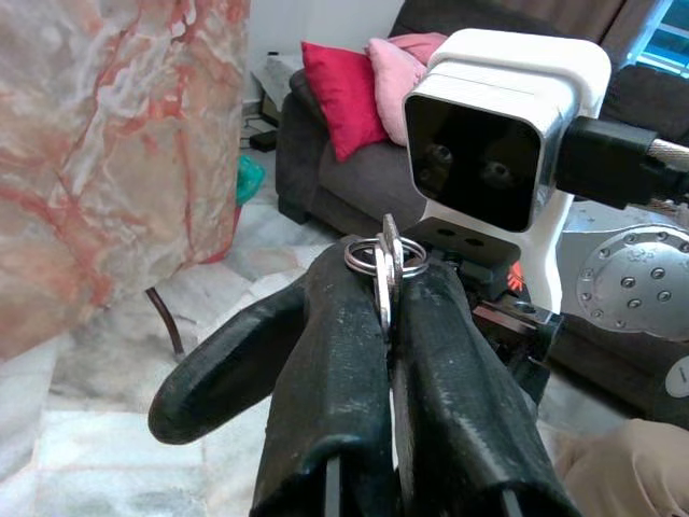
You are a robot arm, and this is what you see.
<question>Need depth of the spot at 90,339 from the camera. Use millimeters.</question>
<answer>1041 mm.</answer>
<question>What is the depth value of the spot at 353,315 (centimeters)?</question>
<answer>7.2 cm.</answer>
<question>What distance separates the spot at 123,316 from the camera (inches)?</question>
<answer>44.0 in.</answer>
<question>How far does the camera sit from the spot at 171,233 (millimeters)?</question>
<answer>905 mm.</answer>
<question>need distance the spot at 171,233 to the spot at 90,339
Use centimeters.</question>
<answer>37.7 cm.</answer>
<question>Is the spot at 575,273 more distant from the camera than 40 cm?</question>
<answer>Nope.</answer>
